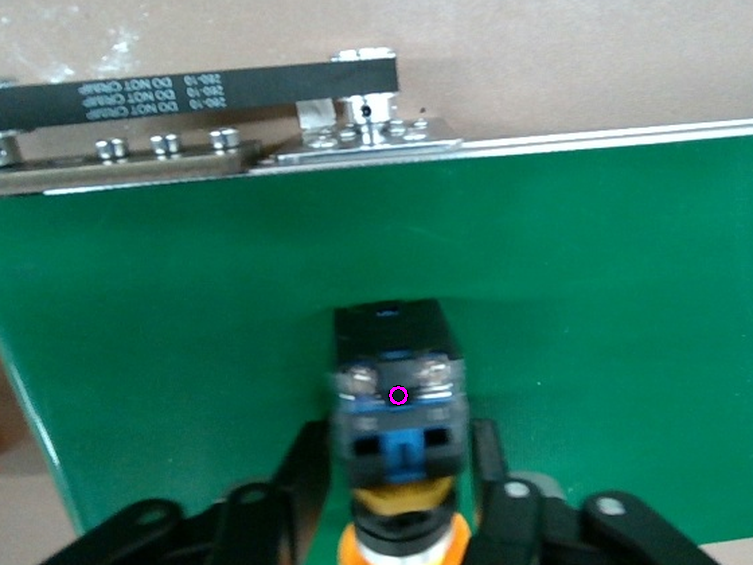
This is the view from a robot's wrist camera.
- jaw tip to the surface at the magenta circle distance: 5.7 cm.
